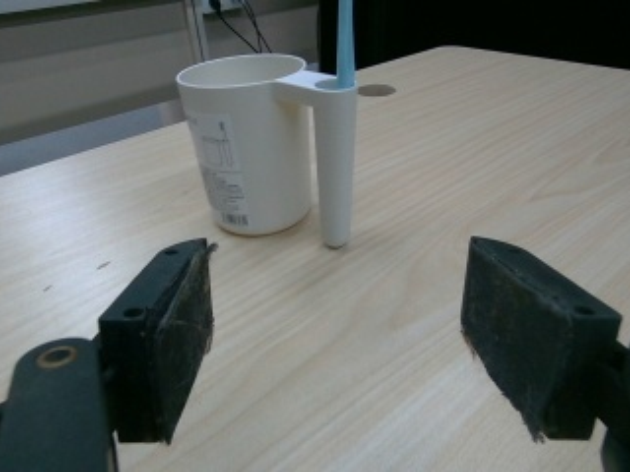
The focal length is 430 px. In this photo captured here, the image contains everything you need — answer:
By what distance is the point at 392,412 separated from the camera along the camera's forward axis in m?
0.170

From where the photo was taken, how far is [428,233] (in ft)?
0.880

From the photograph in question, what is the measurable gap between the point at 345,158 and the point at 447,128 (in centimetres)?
22.3

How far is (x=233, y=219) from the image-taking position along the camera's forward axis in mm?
266

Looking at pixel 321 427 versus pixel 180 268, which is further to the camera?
pixel 321 427

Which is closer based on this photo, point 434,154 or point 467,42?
point 434,154

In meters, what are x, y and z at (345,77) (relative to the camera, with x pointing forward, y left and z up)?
(0.201, -0.014, 0.075)

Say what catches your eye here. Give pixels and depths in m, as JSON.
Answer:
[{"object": "light blue stick", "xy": [345, 44], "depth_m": 0.195}]

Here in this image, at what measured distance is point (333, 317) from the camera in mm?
212

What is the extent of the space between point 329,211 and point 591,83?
0.433 metres

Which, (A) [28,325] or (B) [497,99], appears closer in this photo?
(A) [28,325]

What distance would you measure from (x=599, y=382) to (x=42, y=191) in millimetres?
387

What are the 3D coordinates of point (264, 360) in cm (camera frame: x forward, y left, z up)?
(19.2, 2.3, -5.6)

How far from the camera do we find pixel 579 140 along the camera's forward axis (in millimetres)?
369

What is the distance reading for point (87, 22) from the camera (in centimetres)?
127.5

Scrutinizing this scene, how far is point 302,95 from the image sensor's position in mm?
208

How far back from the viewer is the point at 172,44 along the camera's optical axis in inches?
57.95

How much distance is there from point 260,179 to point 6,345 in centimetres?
15.4
